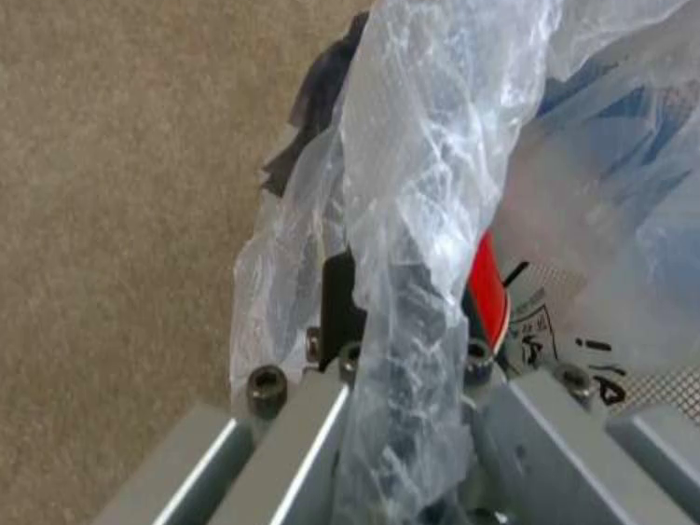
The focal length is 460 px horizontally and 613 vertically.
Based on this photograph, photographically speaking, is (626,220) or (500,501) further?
(626,220)

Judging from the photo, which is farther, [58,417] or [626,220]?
[58,417]

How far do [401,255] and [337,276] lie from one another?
0.095 feet

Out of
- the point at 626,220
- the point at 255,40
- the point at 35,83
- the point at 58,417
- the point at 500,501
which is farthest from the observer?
the point at 255,40

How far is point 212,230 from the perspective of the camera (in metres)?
0.447

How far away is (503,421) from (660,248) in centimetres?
18.4

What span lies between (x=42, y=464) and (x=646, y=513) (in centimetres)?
40.8

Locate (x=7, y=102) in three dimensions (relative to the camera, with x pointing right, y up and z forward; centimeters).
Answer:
(-30.0, 10.5, 38.6)

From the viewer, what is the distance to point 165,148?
441 millimetres

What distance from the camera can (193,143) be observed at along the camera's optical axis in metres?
0.455

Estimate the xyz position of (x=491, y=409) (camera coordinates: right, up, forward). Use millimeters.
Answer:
(29, -23, 94)

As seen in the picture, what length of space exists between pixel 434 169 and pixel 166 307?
363mm

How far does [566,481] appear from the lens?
0.245ft

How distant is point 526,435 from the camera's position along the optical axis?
0.085 meters

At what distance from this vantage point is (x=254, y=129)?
490 millimetres

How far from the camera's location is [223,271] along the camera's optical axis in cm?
44.3

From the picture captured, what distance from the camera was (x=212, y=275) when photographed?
43.8 centimetres

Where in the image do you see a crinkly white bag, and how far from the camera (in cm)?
(427, 190), 10.5 cm
